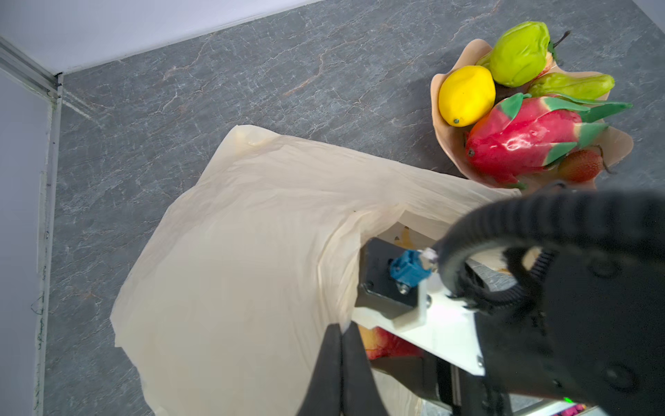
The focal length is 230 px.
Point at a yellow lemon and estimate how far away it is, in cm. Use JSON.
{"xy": [467, 94], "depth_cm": 30.5}
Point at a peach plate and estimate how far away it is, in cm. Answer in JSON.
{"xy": [451, 135], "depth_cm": 34.5}
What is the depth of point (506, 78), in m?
0.304
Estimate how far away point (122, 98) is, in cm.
43.5
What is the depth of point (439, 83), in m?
0.337
